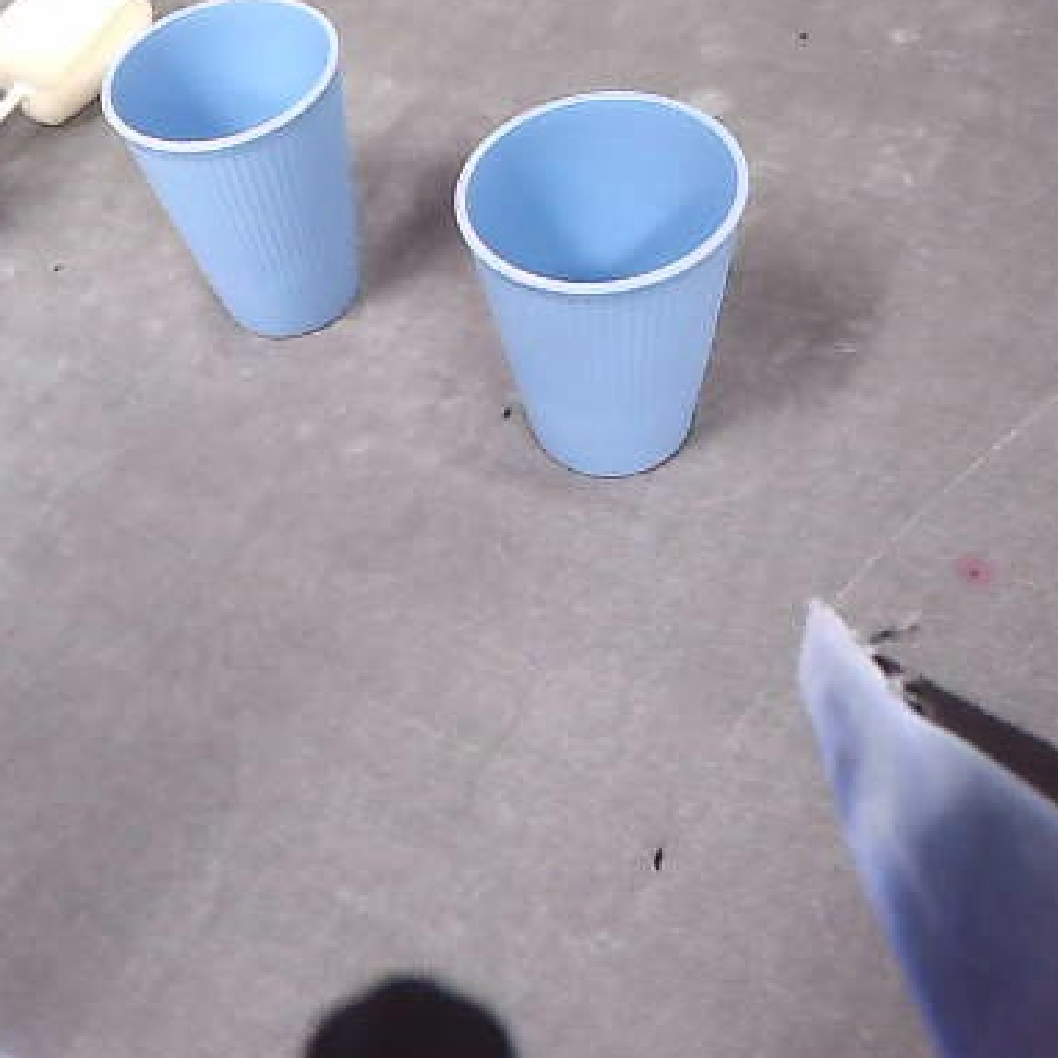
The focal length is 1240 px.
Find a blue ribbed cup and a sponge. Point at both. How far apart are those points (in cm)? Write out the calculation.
Blue ribbed cup: at (222, 101), depth ≈ 46.4 cm
Sponge: at (51, 45), depth ≈ 57.0 cm
Offset across the image ≈ 10.6 cm
Depth offset = 57.0 - 46.4 = 10.6 cm
Distance = √(offset across the image² + depth offset²) = √(10.6² + 10.6²) = 15.0 cm
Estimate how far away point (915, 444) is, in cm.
40.9
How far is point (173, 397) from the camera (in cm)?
48.1
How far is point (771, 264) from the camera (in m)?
0.466
